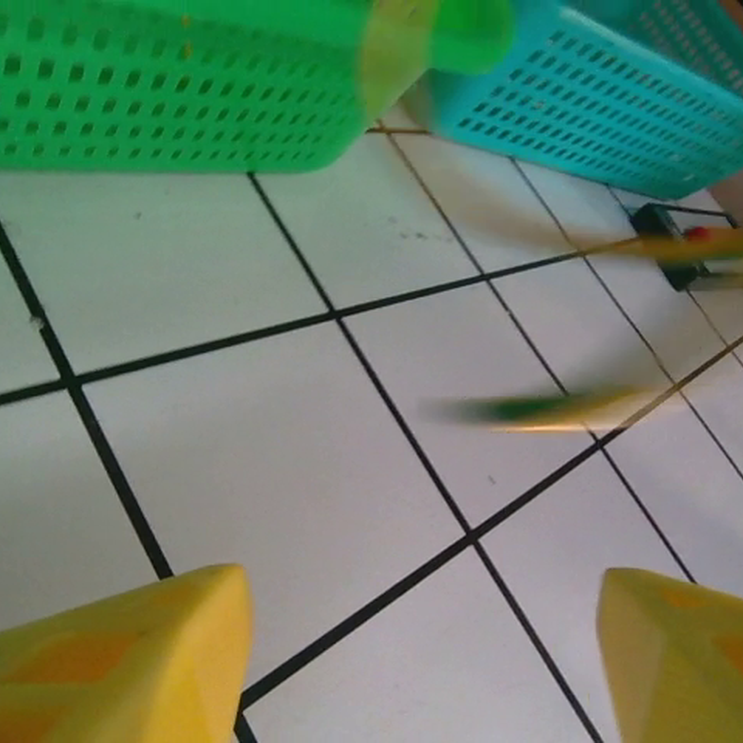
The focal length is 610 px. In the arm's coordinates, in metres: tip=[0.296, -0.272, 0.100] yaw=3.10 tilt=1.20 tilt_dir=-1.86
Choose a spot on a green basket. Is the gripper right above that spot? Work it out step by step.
Green basket: pixel (33, 84)
Where the gripper would land: (229, 696)
Error right in the picture ≈ -0.094 m
Error up in the picture ≈ 0.124 m
Picture right, in the arm's axes = (cos(yaw), sin(yaw)) = (cos(3.10), sin(3.10)) = (-0.999, 0.042)
Picture up, in the arm's axes = (-sin(yaw), cos(yaw)) = (-0.042, -0.999)
Move = error right * picture right + error up * picture up = -0.094 * (-0.999, 0.042) + 0.124 * (-0.042, -0.999) = (0.089, -0.128) m
Target = tip + move = (0.296, -0.272) + (0.089, -0.128) = (0.385, -0.400) m
Length of the move = sqrt(0.089^2 + (-0.128)^2) = 0.156 m
Lined up (within 0.02 m)? 0.156 >= 0.02, so no
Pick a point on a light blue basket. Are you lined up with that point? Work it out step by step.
Light blue basket: pixel (644, 96)
Where the gripper would land: (229, 696)
Error right in the picture ≈ 0.153 m
Error up in the picture ≈ 0.310 m
Picture right, in the arm's axes = (cos(yaw), sin(yaw)) = (cos(3.10), sin(3.10)) = (-0.999, 0.042)
Picture up, in the arm's axes = (-sin(yaw), cos(yaw)) = (-0.042, -0.999)
Move = error right * picture right + error up * picture up = 0.153 * (-0.999, 0.042) + 0.310 * (-0.042, -0.999) = (-0.166, -0.303) m
Target = tip + move = (0.296, -0.272) + (-0.166, -0.303) = (0.130, -0.575) m
Length of the move = sqrt((-0.166)^2 + (-0.303)^2) = 0.345 m
Lined up (within 0.02 m)? 0.345 >= 0.02, so no
